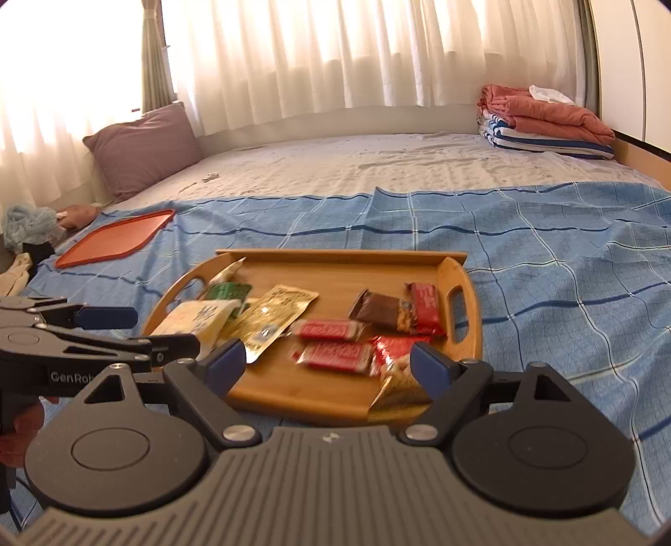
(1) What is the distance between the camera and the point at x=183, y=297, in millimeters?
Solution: 389 millimeters
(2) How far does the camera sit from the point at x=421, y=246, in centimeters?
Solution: 44.0 centimeters
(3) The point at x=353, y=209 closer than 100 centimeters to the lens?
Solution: yes
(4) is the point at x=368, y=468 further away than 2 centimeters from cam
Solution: yes
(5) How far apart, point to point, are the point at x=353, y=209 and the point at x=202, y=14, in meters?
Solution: 1.584 meters
